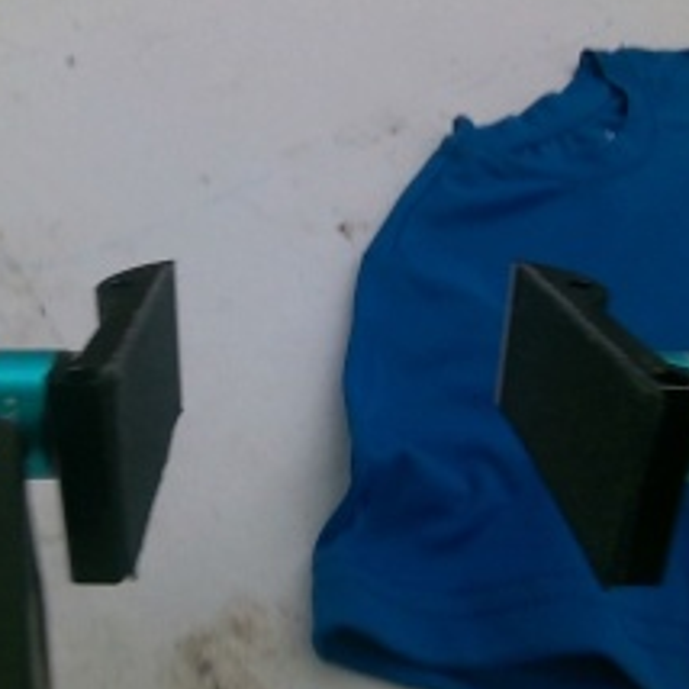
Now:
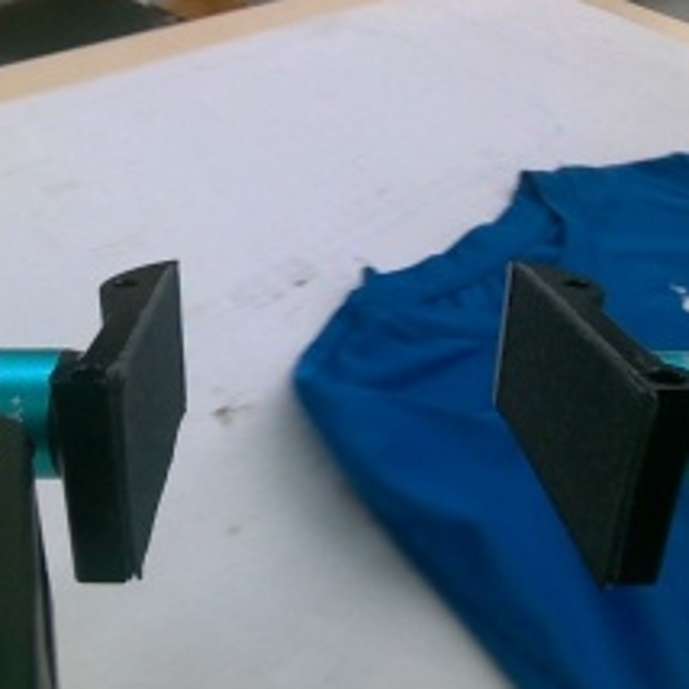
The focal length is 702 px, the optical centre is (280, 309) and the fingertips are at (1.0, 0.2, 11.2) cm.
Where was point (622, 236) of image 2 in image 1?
[679, 111]
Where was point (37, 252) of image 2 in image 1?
[142, 92]
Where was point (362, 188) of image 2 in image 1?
[437, 57]
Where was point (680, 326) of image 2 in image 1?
out of view
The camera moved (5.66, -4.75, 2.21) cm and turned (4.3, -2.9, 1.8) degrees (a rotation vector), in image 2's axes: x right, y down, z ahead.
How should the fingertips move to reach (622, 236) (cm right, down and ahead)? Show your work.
In image 1: (679, 111)
Lens distortion: small
With the camera's turn undone = (679, 111) rotated by (-4.3, 2.9, -1.8) degrees = (713, 149)
Shift in x = 713 - 622 = 91 px
Pixels from centre = 713 - 280 = 433 px
Depth = (focal length · move right - pixels from centre · move ahead) / shift = (702 · 5.66 - 433 · 2.21) / 91 = (3973.32 - 956.93) / 91 = 3016.39 / 91 = 33.1 cm
Right of the camera ≈ 16.3 cm
Down from the camera ≈ -3.4 cm
From the fingertips = (right, down, depth) - fingertips = (16.3, -3.4, 33.1) - (1.0, 0.2, 11.2) = (15.3, -3.6, 21.9) cm
Would closing now pinch that exact spot? no
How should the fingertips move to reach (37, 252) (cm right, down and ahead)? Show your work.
In image 1: (142, 92)
Lens distortion: small
With the camera's turn undone = (142, 92) rotated by (-4.3, 2.9, -1.8) degrees = (175, 154)
Shift in x = 175 - 37 = 138 px
Pixels from centre = 175 - 280 = -105 px
Depth = (focal length · move right - pixels from centre · move ahead) / shift = (702 · 5.66 - (-105) · 2.21) / 138 = (3973.32 - (-232.05)) / 138 = 4205.37 / 138 = 30.5 cm
Right of the camera = (x - centre x) · depth / focal length = (37 - 280) · 30.5 / 702 = -10.6 cm
Down from the camera = (y - centre y) · depth / focal length = (252 - 309) · 30.5 / 702 = -2.5 cm
From the fingertips = (right, down, depth) - fingertips = (-10.6, -2.5, 30.5) - (1.0, 0.2, 11.2) = (-11.6, -2.7, 19.3) cm
Would closing now pinch that exact spot? no
